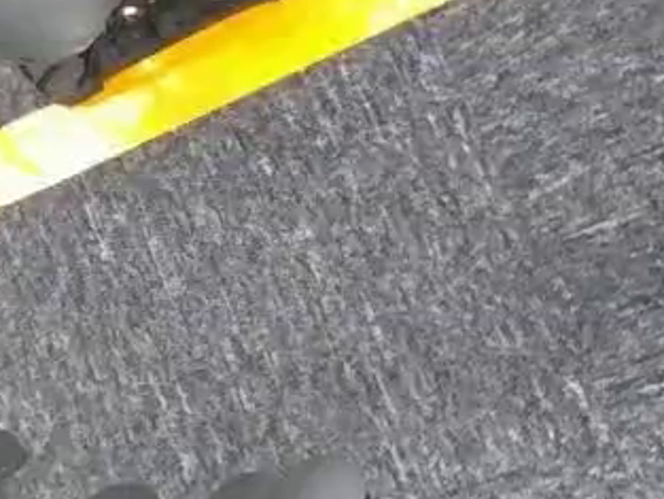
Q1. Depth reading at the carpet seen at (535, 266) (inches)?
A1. The camera is 26.5 inches from the carpet seen at (535, 266).

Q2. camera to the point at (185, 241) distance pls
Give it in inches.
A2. Somewhere near 27.7 inches.

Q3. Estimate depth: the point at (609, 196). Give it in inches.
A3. About 26.4 inches from the camera.

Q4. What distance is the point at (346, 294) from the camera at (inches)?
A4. It's 27.1 inches away.

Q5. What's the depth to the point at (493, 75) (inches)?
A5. The depth is 26.8 inches.

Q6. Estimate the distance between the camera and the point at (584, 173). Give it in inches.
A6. The camera is 26.4 inches from the point at (584, 173).

